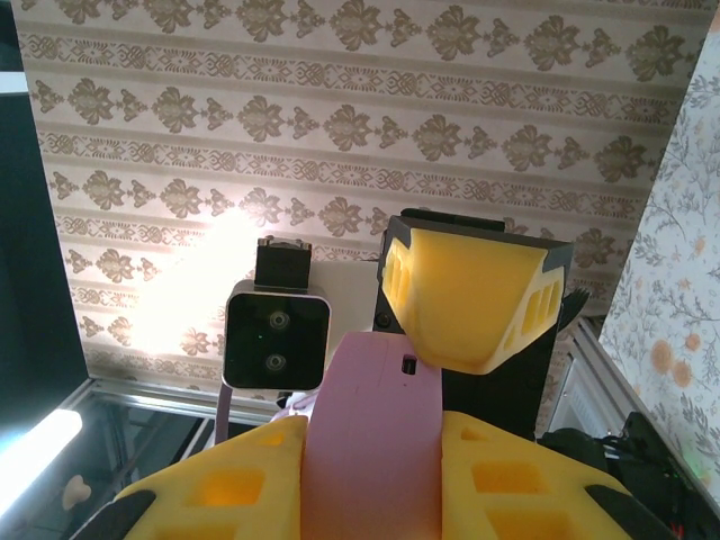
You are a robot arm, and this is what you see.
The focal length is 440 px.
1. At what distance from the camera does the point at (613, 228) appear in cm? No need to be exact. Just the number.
68
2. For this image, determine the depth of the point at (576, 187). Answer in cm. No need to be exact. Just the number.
67
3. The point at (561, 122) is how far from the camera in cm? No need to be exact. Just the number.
63
